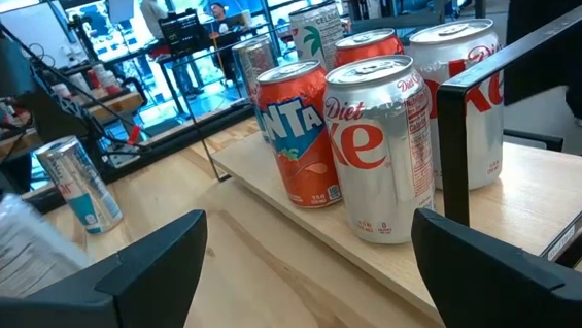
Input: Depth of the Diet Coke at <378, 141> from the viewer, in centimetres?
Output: approx. 20.6 cm
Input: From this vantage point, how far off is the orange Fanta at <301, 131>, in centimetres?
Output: approx. 27.4 cm
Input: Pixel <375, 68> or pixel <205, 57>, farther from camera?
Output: pixel <205, 57>
